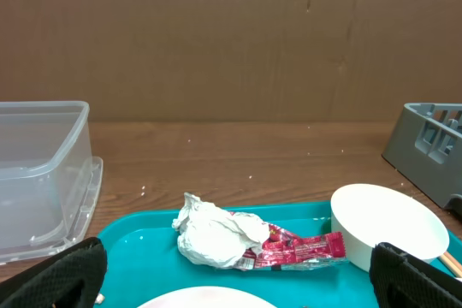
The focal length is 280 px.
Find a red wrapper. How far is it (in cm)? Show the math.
Position in the image: (293, 252)
Edges: (290, 232), (290, 269)
Span in pixels = 269 - 232 = 37 px
Actual span ~ 3.9 cm
Depth = focal length * actual span / span in pixels = 280 * 3.9 / 37 = 29.5 cm
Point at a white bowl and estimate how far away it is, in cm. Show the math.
Position in the image: (378, 215)
Edges: (332, 231), (436, 216)
Span in pixels = sqrt((436 - 332)**2 + (231 - 216)**2) = 105 px
Actual span ~ 11.8 cm
Depth = focal length * actual span / span in pixels = 280 * 11.8 / 105 = 31.5 cm
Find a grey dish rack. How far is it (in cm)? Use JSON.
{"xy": [448, 150], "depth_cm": 40.8}
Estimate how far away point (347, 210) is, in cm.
31.1
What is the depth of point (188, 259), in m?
0.292
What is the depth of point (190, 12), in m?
0.506
